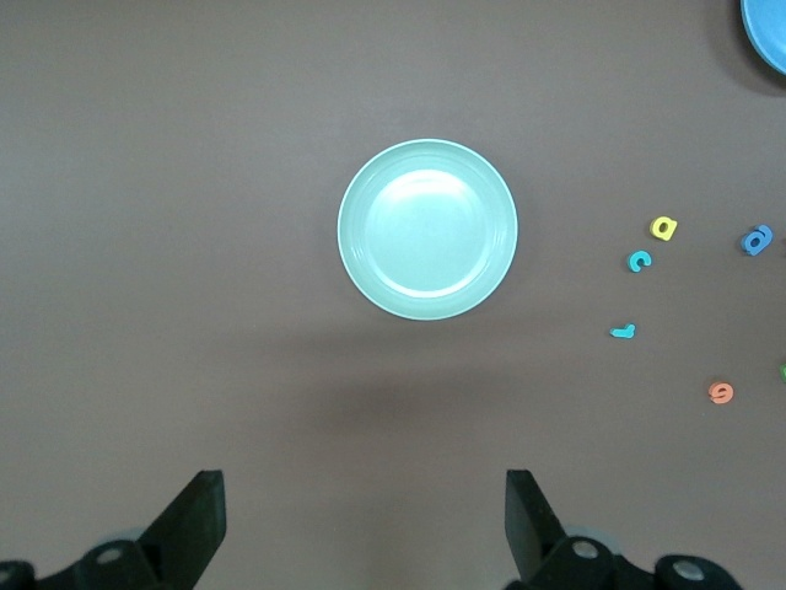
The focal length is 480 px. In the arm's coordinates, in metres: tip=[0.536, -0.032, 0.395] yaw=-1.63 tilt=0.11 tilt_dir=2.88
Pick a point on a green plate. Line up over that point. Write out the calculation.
Green plate: at (426, 214)
Going straight down, the gripper lands at: (395, 288)
Offset right in the picture: about 0.037 m
Offset up in the picture: about 0.083 m
Picture right, in the arm's axes = (cos(yaw), sin(yaw)) = (cos(-1.63), sin(-1.63)) = (-0.059, -0.998)
Picture up, in the arm's axes = (-sin(yaw), cos(yaw)) = (0.998, -0.059)
Move = offset right * picture right + offset up * picture up = 0.037 * (-0.059, -0.998) + 0.083 * (0.998, -0.059) = (0.081, -0.042) m
New position = tip + move = (0.536, -0.032) + (0.081, -0.042) = (0.617, -0.074) m
Distance to move = sqrt(0.081^2 + (-0.042)^2) = 0.091 m
Already lined up (within 0.02 m)? 0.091 >= 0.02, so no
